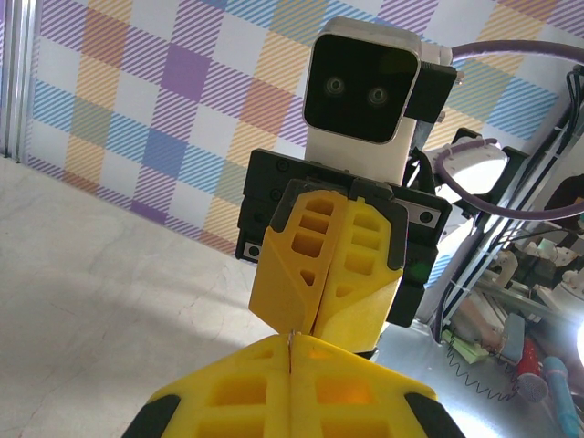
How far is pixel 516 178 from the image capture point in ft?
1.461

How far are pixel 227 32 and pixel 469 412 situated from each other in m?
0.802

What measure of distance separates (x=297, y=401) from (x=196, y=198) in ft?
2.542

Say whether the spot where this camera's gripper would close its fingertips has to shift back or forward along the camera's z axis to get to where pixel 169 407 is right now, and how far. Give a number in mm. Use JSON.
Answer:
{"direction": "back", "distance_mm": 32}

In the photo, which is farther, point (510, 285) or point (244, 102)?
point (510, 285)

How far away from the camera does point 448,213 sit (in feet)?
0.571

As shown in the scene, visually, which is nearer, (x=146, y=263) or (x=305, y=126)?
(x=146, y=263)

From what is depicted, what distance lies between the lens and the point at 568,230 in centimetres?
66.4

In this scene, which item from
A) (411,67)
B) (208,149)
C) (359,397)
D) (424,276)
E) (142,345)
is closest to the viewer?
(359,397)

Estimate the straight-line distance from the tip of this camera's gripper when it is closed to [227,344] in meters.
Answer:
0.471

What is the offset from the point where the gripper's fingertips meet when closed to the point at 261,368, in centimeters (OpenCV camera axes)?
(-0.6, -0.5, -1.9)

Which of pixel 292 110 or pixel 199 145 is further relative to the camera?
pixel 199 145

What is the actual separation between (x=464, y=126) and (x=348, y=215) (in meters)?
0.633

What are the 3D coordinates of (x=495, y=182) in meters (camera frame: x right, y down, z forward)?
(0.256, -0.047, 0.437)

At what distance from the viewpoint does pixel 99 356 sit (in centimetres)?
43.5

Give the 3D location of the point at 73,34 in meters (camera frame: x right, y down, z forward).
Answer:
(-0.433, -0.378, 0.720)

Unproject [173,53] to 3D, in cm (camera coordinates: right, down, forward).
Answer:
(-22.3, -33.0, 70.4)

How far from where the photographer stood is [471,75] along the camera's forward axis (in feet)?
2.082

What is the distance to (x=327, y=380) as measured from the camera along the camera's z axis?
7.2cm

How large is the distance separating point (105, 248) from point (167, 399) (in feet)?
2.051

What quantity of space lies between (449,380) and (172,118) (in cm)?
74.4

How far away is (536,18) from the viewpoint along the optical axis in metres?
0.590

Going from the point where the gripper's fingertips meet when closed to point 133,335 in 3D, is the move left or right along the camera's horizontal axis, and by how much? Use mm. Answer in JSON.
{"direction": "left", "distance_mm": 208}

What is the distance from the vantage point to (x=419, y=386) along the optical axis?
0.216 feet

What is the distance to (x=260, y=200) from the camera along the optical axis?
0.180 metres

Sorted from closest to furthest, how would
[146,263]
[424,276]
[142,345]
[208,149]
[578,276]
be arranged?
[424,276], [142,345], [146,263], [208,149], [578,276]

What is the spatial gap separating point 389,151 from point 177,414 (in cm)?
14.4
